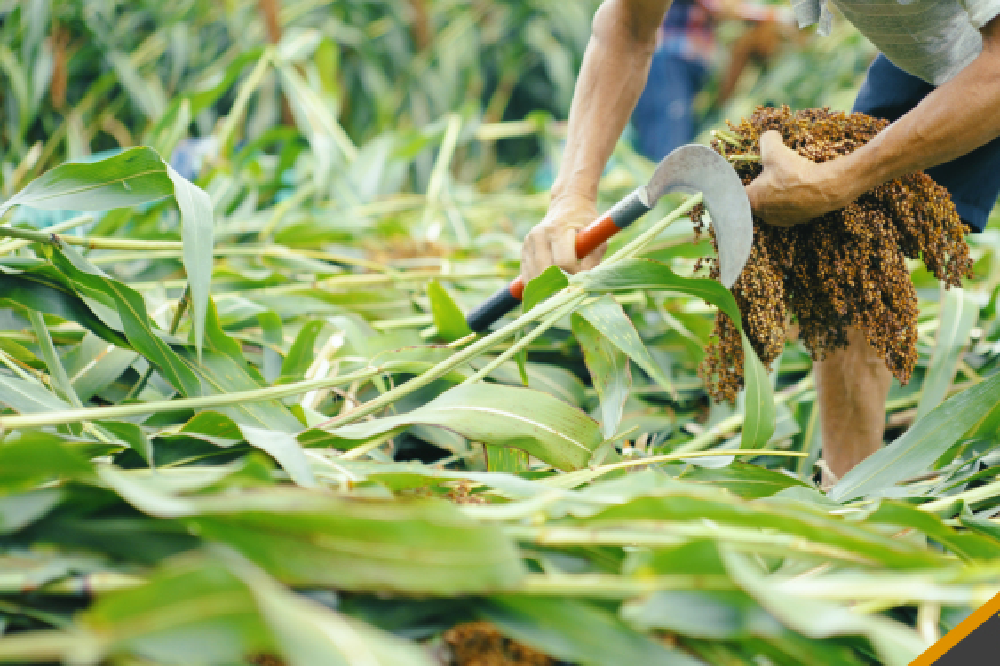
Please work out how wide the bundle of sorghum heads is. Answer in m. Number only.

0.29

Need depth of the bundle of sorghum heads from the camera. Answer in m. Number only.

1.19

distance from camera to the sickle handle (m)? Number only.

1.29

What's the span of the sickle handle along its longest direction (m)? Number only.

0.26

